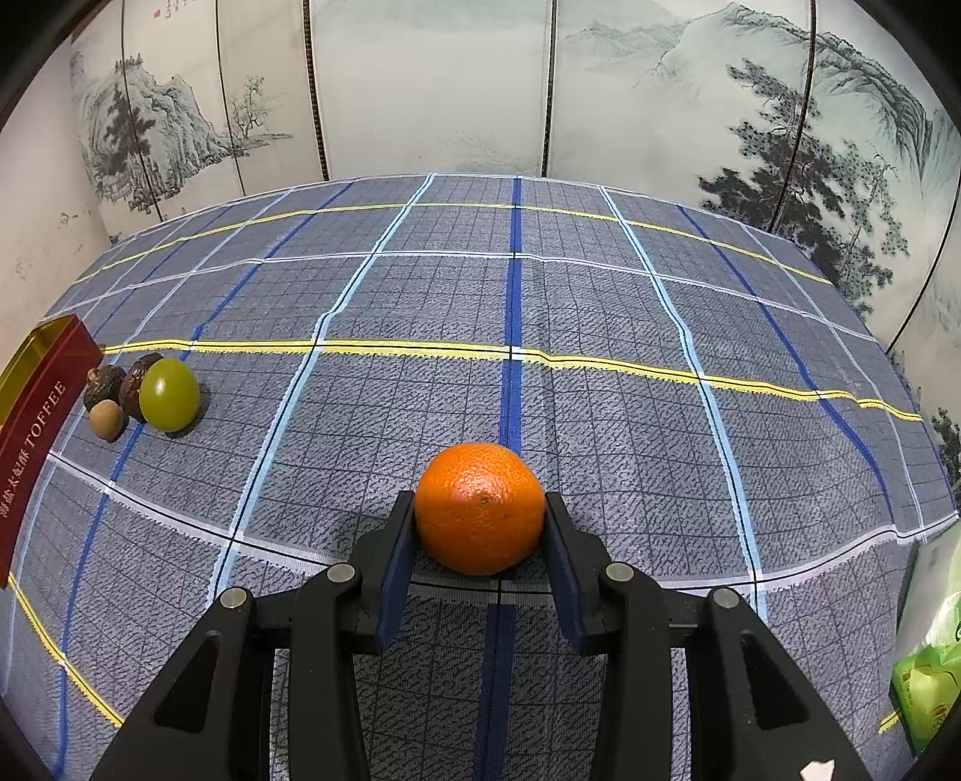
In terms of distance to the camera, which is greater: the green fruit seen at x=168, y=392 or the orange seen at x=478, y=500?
The green fruit

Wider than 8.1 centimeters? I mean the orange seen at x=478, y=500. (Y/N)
N

